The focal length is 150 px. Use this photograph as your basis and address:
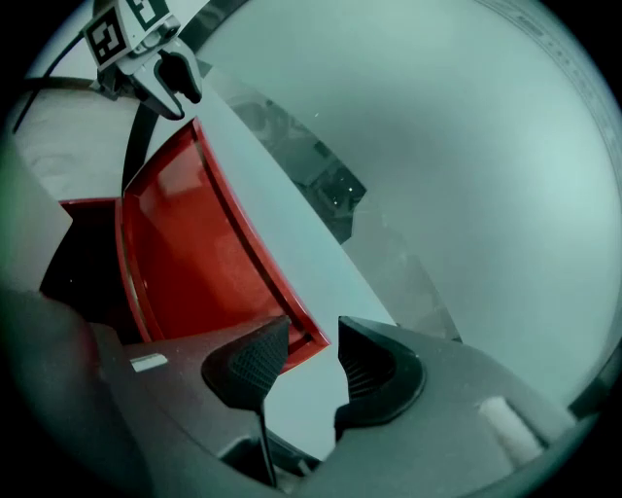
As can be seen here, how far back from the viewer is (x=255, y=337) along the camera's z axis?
0.068m

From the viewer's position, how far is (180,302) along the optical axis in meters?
0.117

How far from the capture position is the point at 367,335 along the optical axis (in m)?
0.074
